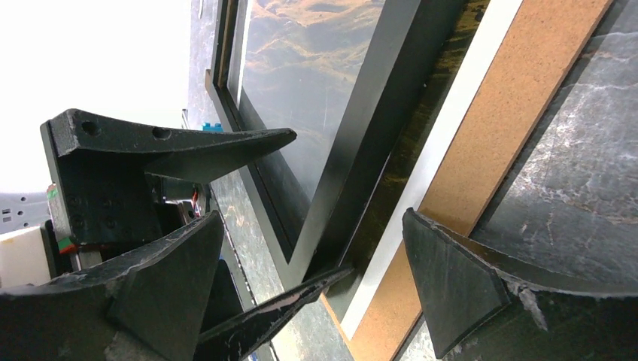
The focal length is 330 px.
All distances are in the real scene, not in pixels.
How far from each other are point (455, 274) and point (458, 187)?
0.155 feet

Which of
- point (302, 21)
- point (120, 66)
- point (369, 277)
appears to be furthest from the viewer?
point (120, 66)

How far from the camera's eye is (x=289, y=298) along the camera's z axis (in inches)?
6.62

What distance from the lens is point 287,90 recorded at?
0.270 m

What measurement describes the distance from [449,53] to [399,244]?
3.55 inches

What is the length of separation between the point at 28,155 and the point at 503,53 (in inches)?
39.79

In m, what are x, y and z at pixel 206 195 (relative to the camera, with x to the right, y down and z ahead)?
(-0.202, 0.024, 0.592)

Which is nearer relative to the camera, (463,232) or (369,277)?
(463,232)

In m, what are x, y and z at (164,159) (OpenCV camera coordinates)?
(-0.083, -0.012, 0.176)

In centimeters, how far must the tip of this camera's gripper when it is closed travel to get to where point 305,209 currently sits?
9.7

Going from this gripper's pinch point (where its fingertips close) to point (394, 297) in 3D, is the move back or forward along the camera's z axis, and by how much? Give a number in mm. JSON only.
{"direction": "forward", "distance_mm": 19}

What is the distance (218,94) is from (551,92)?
399 millimetres

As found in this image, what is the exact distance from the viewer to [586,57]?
0.095m

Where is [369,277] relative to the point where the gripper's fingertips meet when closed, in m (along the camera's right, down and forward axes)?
(0.031, 0.038, 0.037)

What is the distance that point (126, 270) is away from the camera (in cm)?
8.1

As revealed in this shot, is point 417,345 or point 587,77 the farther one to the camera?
point 417,345

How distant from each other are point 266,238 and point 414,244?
0.166 metres

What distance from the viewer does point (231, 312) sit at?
19.7 centimetres

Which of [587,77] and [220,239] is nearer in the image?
[587,77]

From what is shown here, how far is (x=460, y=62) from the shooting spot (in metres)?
0.129

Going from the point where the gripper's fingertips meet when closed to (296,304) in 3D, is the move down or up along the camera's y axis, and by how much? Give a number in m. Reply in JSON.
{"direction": "down", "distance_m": 0.047}

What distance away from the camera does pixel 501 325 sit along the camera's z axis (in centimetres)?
7.3

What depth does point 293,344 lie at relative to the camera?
0.293 metres

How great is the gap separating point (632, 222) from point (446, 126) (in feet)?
0.218

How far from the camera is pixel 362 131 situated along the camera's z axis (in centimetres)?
15.7

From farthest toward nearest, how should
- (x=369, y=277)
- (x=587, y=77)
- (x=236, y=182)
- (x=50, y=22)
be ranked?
(x=50, y=22) > (x=236, y=182) > (x=369, y=277) > (x=587, y=77)

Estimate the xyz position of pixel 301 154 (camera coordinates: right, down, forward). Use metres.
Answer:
(-0.012, -0.021, 0.251)
